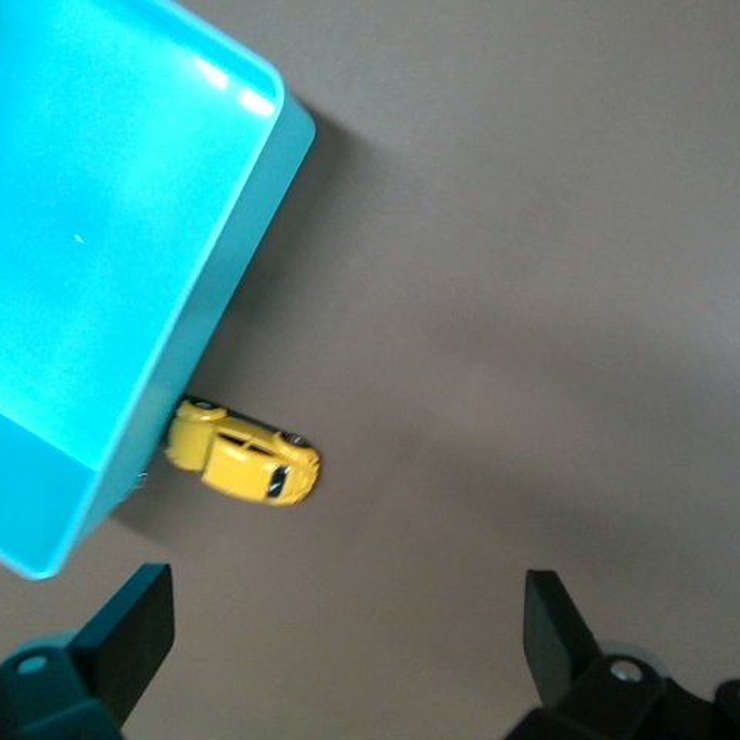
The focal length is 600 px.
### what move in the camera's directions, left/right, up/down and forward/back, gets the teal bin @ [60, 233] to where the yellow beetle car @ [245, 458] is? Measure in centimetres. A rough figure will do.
13 centimetres right, 15 centimetres down, 1 centimetre back

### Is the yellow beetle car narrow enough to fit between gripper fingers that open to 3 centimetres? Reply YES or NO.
NO

